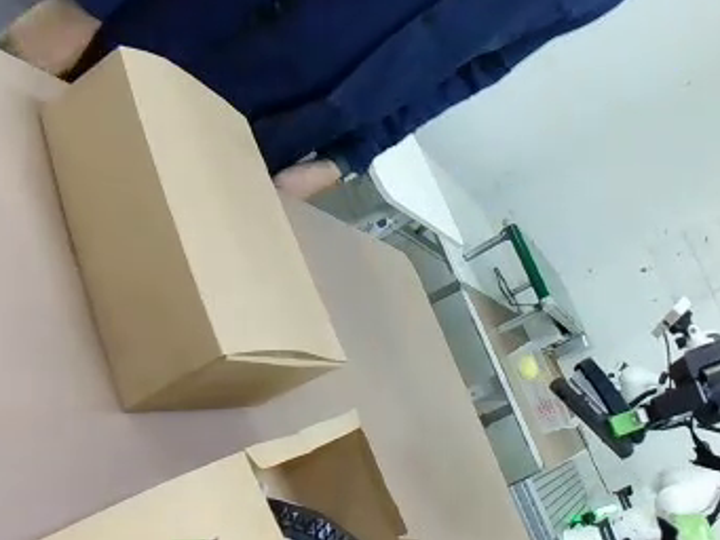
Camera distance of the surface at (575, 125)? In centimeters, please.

Around 330.3 centimeters.

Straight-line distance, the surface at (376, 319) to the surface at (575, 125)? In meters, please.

Around 2.593 meters.

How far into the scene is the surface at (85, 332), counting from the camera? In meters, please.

Around 0.474 meters.

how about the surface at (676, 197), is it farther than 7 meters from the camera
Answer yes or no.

No.

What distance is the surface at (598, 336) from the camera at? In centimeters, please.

Around 326.2 centimeters.

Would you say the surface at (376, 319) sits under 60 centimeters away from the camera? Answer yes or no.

No.

